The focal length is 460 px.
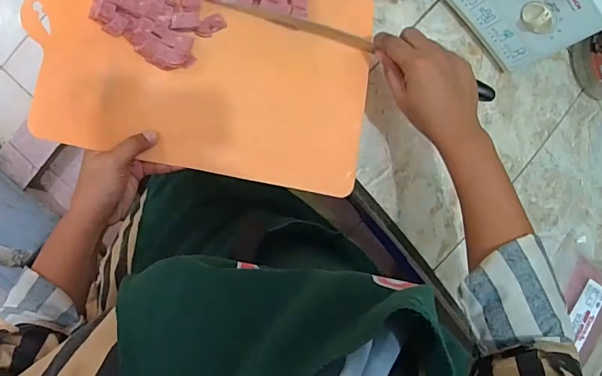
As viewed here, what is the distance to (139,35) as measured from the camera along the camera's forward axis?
0.421 meters

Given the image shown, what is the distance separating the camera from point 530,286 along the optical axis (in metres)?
0.350

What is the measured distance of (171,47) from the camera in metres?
0.441

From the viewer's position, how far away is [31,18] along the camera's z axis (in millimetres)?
346

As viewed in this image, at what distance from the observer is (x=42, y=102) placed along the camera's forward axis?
36.5 cm

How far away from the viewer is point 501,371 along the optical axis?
31.5cm

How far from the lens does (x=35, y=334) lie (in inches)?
13.35

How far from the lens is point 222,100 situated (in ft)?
1.536

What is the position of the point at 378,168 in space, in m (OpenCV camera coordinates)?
(0.096, -0.025, 0.567)

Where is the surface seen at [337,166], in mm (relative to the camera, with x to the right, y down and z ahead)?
(39, -22, 485)

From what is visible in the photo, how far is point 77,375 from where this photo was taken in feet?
0.654

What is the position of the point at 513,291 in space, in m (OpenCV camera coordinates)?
(0.182, 0.078, 0.351)
